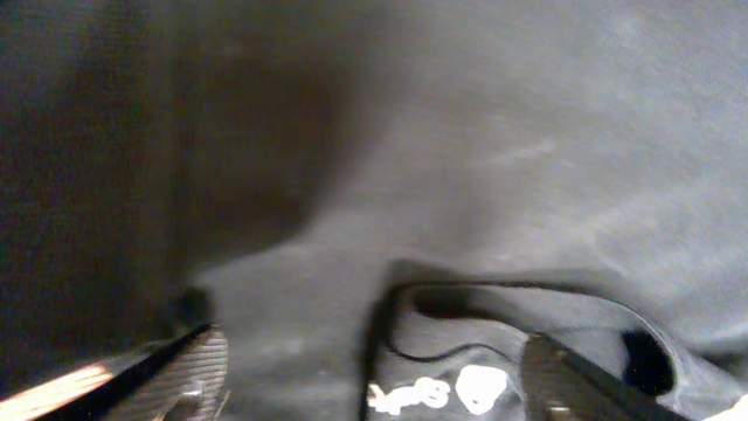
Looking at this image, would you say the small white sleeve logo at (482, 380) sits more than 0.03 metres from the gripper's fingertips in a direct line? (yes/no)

yes

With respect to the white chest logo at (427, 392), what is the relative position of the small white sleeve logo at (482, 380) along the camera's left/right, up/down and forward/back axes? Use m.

right 0.020; up 0.002; forward 0.004

